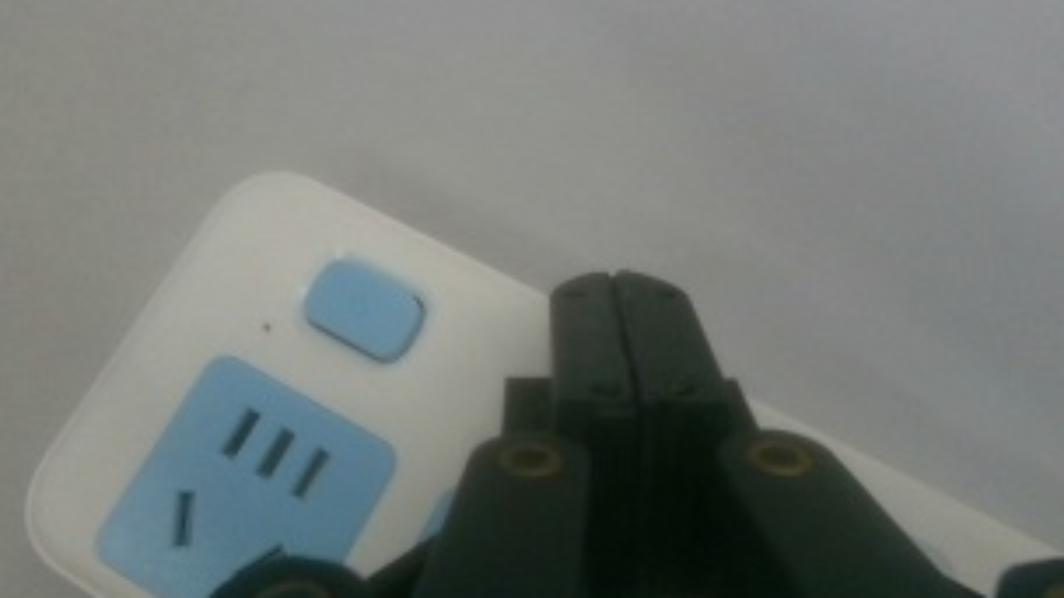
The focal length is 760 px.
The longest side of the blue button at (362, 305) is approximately 1.9 centimeters.
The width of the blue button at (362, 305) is 1.2 centimeters.
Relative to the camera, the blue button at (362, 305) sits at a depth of 11.9 centimeters.
